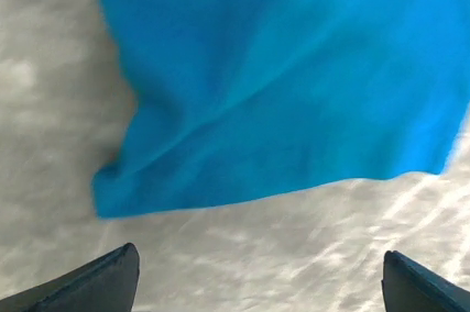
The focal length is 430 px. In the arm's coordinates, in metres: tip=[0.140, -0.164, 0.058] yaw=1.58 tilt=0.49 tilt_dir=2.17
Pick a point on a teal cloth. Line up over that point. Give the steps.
Teal cloth: at (291, 66)
Going straight down, the gripper lands at: (216, 186)
Offset right in the picture ≈ 0.033 m
Offset up in the picture ≈ 0.049 m
Picture right, in the arm's axes = (cos(yaw), sin(yaw)) = (cos(1.58), sin(1.58)) = (-0.009, 1.000)
Picture up, in the arm's axes = (-sin(yaw), cos(yaw)) = (-1.000, -0.009)
Move = offset right * picture right + offset up * picture up = 0.033 * (-0.009, 1.000) + 0.049 * (-1.000, -0.009) = (-0.049, 0.033) m
New position = tip + move = (0.140, -0.164) + (-0.049, 0.033) = (0.091, -0.131) m
Length of the move = sqrt((-0.049)^2 + 0.033^2) = 0.059 m
Already lined up (within 0.02 m)? 0.059 >= 0.02, so no
